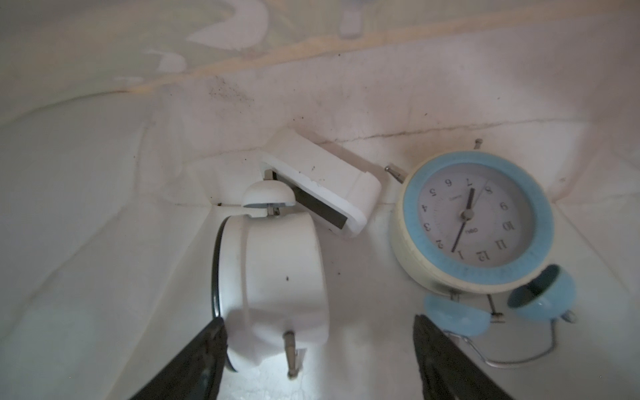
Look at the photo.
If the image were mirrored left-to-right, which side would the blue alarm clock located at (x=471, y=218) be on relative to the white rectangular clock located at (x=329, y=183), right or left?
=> left
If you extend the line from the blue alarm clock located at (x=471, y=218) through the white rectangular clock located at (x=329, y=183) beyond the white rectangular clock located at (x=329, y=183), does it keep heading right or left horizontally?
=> left
